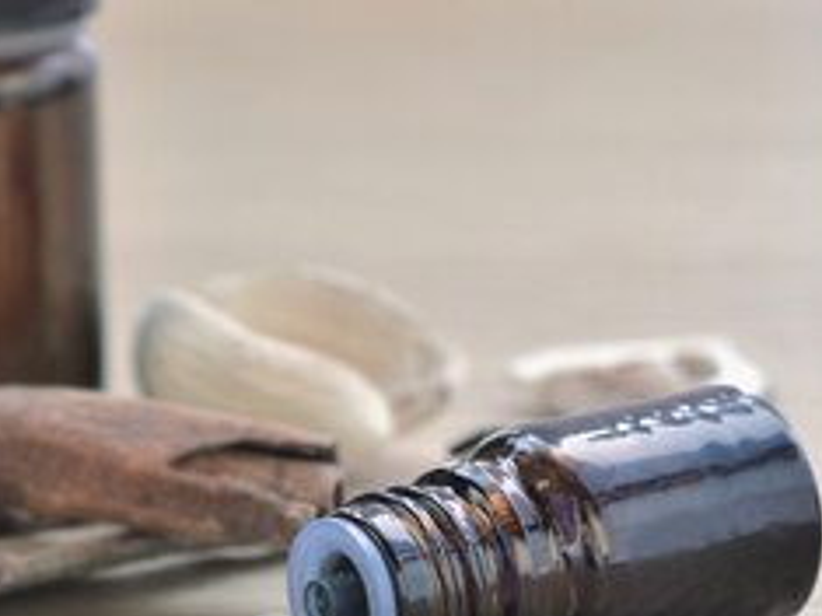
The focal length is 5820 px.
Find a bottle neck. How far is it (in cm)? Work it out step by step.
Position in the image: (431, 579)
Endpoints: (295, 610), (564, 544)
Apparent size = √((564 - 295)² + (610 - 544)²) = 277 px
Actual size ≈ 2.5 cm
Distance = focal length × actual size / apparent size = 5820 × 2.5 / 277 = 52.5 cm
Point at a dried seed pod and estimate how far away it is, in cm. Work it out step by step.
Position in the image: (299, 355)
Endpoints: (138, 334), (459, 376)
Apparent size = √((459 - 138)² + (376 - 334)²) = 324 px
Actual size ≈ 3.3 cm
Distance = focal length × actual size / apparent size = 5820 × 3.3 / 324 = 59.3 cm
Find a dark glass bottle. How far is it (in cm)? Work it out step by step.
Position in the image: (568, 544)
Endpoints: (295, 607), (813, 495)
Apparent size = √((813 - 295)² + (607 - 495)²) = 530 px
Actual size ≈ 4.7 cm
Distance = focal length × actual size / apparent size = 5820 × 4.7 / 530 = 51.6 cm
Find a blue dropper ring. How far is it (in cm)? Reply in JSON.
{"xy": [341, 596], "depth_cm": 51.9}
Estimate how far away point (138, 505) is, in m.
0.557
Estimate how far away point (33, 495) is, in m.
0.561
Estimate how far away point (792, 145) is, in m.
0.705
